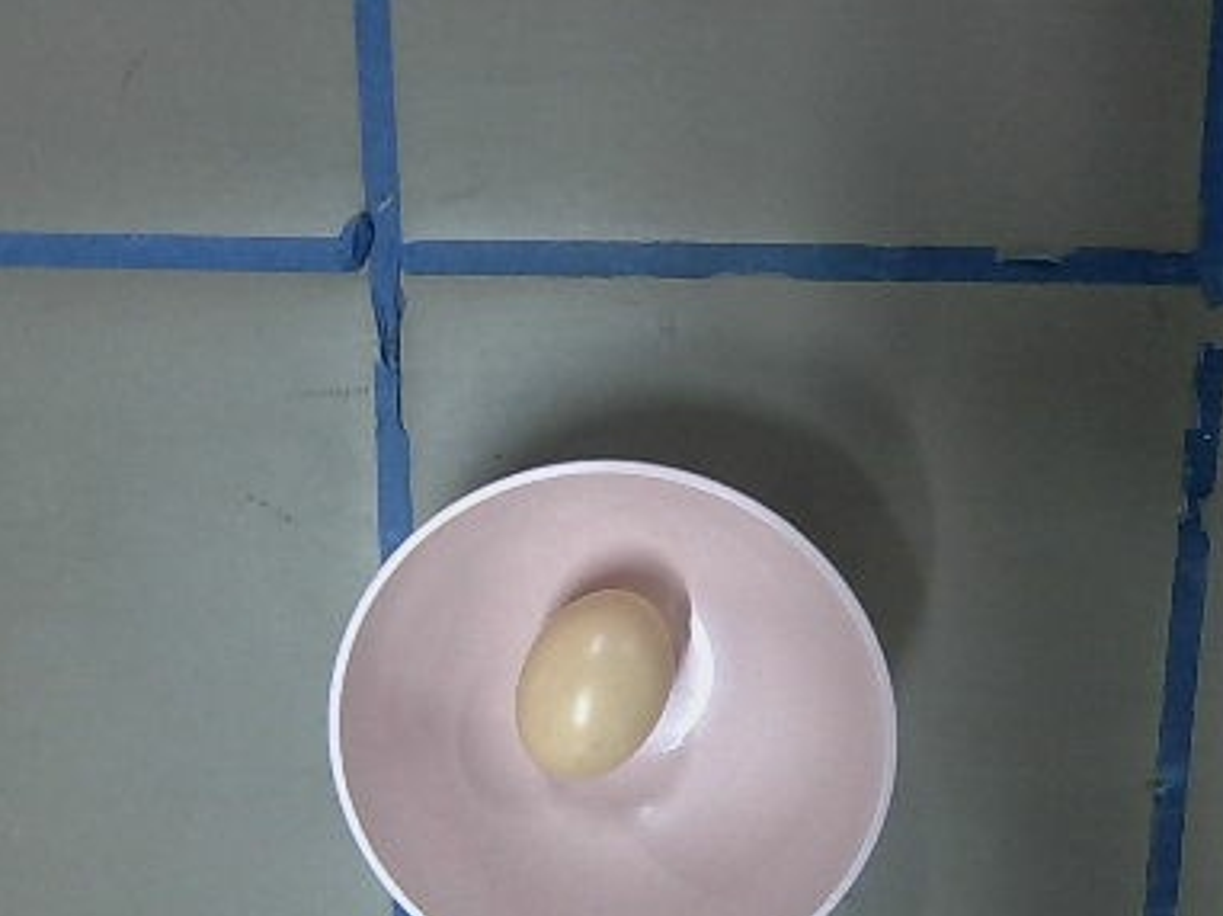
[request] Check whether the width of the egg is under 9 centimetres.
[reply] yes
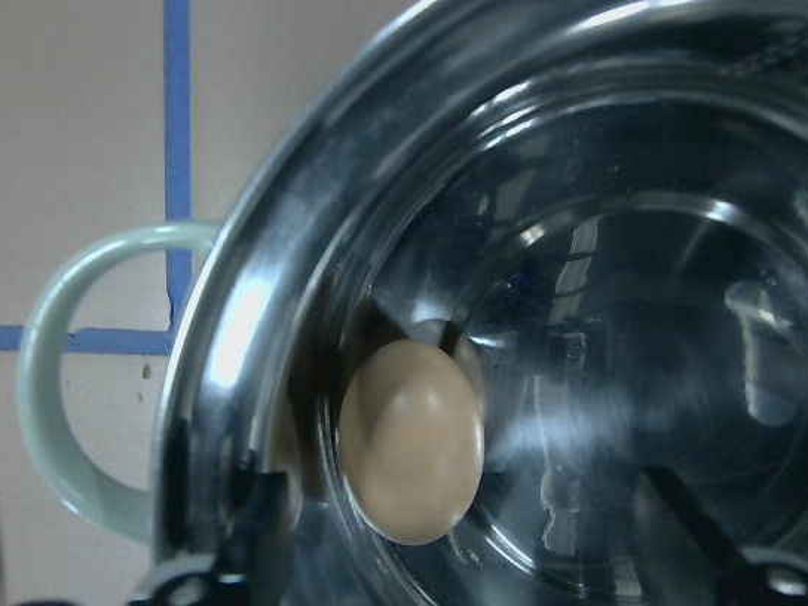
[request] Check whether the width of the tan egg is under 9 centimetres.
[reply] yes
